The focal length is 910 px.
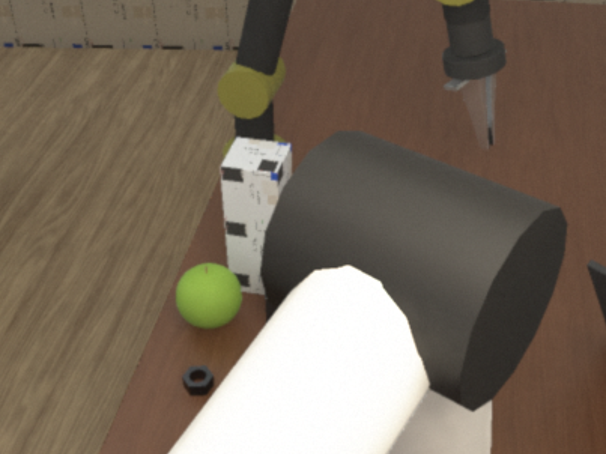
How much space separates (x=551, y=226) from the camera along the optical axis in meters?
0.398

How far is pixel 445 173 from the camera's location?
1.324 feet

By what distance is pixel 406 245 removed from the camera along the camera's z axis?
380 mm

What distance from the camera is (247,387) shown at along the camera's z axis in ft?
1.221

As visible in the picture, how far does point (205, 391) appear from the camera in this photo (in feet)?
3.487

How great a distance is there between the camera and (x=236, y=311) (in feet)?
3.740

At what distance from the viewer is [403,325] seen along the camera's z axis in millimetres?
380

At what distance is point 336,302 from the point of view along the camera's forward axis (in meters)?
0.383
